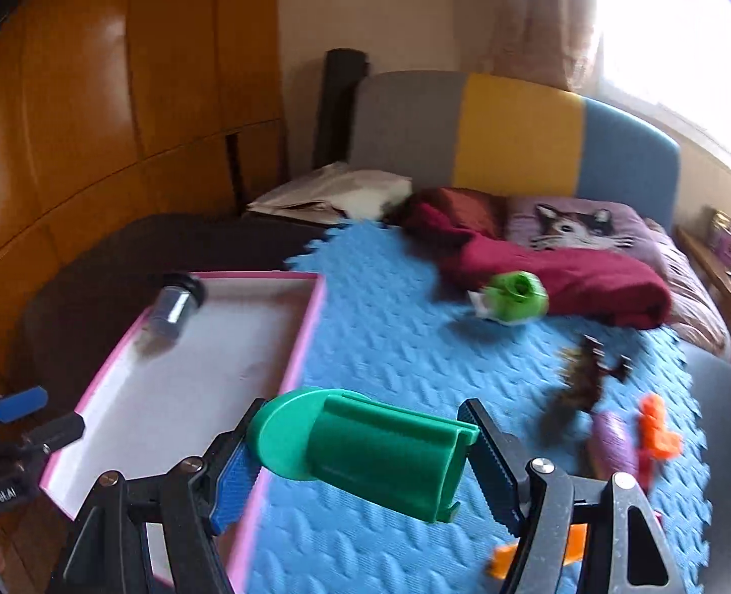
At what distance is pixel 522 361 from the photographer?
0.830 ft

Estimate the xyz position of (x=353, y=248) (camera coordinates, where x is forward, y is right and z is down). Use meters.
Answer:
(0.419, -0.016, -0.066)

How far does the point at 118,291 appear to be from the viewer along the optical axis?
0.395 m

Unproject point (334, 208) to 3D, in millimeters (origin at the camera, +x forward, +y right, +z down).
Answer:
(589, -61, -175)

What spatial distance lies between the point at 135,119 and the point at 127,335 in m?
0.868

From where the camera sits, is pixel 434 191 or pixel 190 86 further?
pixel 190 86

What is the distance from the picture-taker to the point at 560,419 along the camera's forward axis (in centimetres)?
20.1

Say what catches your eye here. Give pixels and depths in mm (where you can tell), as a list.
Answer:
- grey vial (174, 307): 259 mm
- blue mat (398, 340): 278 mm
- orange block (658, 433)
- tray (213, 361): 251 mm
- green roll (516, 297): 266 mm

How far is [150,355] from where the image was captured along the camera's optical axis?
25.4cm

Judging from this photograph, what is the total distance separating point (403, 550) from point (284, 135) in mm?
1561

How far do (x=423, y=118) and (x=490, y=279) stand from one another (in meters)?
0.741

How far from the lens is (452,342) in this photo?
0.898ft

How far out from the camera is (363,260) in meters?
0.394

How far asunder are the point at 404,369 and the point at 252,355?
133mm

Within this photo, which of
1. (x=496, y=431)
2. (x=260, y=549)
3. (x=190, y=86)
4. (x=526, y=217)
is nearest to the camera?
(x=496, y=431)

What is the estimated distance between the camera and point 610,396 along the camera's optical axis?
21.1cm

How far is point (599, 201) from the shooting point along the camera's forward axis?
0.618 metres

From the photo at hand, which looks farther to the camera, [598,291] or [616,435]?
[598,291]
